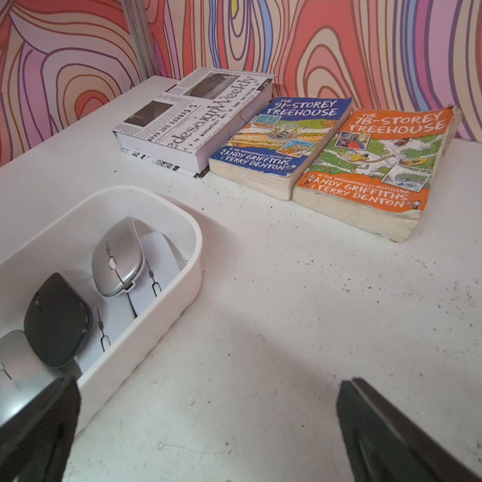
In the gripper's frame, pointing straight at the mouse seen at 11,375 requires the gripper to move down.
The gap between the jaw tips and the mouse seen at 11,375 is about 24 cm.
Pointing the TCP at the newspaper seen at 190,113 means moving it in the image up.
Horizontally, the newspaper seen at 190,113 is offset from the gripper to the left.
